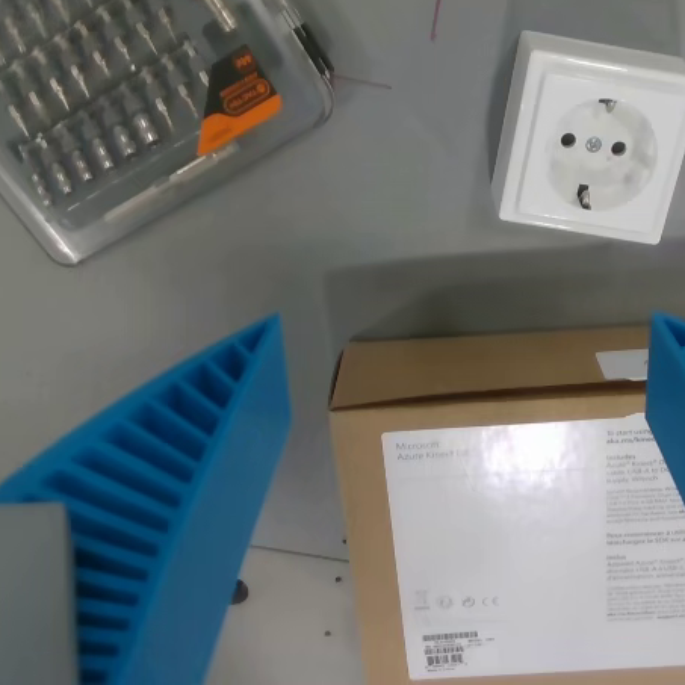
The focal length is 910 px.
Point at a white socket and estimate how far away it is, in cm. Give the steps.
Pixel: (598, 114)
Endpoints: (506, 124), (683, 155)
Size in the image = sqrt((683 - 506)**2 + (155 - 124)**2) = 180 px
Real size ~ 6.4 cm
Distance from the camera = focal length * real size / size in the image = 910 * 6.4 / 180 = 32.4 cm
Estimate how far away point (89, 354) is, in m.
0.41
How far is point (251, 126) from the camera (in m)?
0.34
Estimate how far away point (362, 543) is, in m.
0.38
